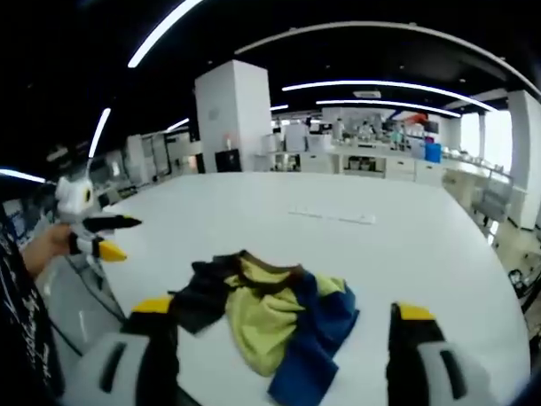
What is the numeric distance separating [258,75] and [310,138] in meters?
1.826

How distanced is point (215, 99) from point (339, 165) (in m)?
2.456

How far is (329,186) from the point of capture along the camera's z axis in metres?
0.878

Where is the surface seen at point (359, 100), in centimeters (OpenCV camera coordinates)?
(290.3, -349.9, 504.9)

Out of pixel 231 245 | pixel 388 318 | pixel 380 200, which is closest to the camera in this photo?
pixel 388 318

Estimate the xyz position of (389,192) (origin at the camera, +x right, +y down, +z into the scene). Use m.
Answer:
(0.541, -0.054, 0.726)

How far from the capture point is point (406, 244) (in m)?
0.384

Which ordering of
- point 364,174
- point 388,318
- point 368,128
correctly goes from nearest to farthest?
point 388,318 → point 364,174 → point 368,128

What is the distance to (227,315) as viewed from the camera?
0.274m

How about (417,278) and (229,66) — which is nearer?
(417,278)

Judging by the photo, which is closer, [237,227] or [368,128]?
[237,227]

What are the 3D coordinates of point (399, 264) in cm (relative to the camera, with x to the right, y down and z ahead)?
(28.5, 13.3, 32.4)

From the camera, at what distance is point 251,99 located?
298.1 cm

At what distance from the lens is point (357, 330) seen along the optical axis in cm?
21.2

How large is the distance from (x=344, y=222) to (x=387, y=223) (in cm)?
14.1

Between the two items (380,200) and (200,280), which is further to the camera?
(380,200)

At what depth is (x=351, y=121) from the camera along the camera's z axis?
205.81 inches

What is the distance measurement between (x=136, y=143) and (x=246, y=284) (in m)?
6.662

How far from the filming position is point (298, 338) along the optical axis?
202mm

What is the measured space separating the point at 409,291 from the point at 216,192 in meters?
0.966

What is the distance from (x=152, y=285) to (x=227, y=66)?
3.389m

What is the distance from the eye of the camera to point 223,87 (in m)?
2.737

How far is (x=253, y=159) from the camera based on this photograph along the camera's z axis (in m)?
3.233
